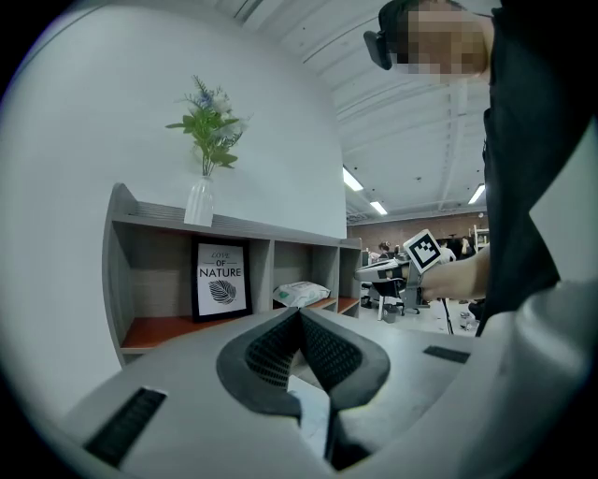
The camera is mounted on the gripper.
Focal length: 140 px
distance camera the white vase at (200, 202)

The white vase at (200, 202) sits about 0.267 metres away.

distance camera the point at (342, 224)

The point at (342, 224) sits about 0.878 metres away.

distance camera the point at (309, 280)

The point at (309, 280) sits about 0.614 metres away.

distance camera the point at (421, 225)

The point at (421, 225) sits about 4.022 metres away.

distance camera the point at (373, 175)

The point at (373, 175) sits about 2.771 metres away.

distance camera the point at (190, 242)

The point at (190, 242) sits about 0.305 metres away.

